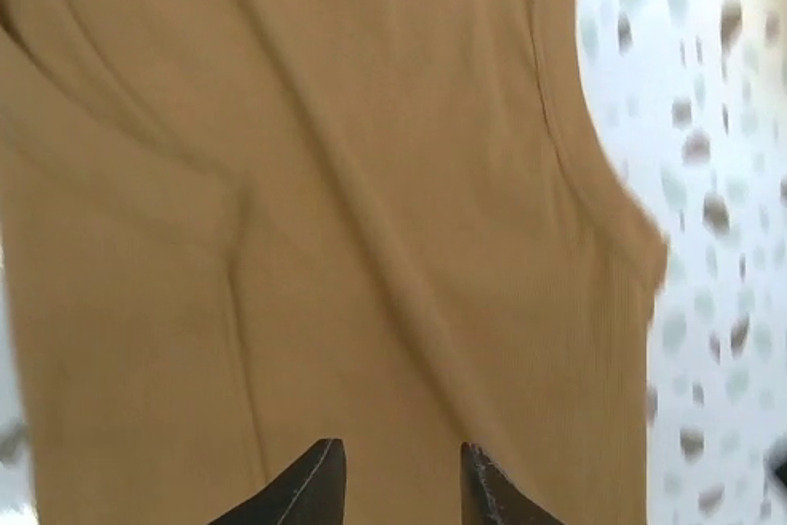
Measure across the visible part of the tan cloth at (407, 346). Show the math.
Actual size ≈ 27.8 cm
Opposite edges: (16, 346), (644, 346)
Apparent size = 644 - 16 = 628 px
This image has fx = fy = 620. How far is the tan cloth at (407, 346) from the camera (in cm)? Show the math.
Distance = focal length × actual size / apparent size = 620 × 27.8 / 628 = 27.4 cm
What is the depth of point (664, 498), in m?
0.344
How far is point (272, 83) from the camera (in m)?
0.240
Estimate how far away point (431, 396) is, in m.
0.277
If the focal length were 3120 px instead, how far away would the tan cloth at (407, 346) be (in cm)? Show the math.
Distance = focal length × actual size / apparent size = 3120 × 27.8 / 628 = 138.1 cm
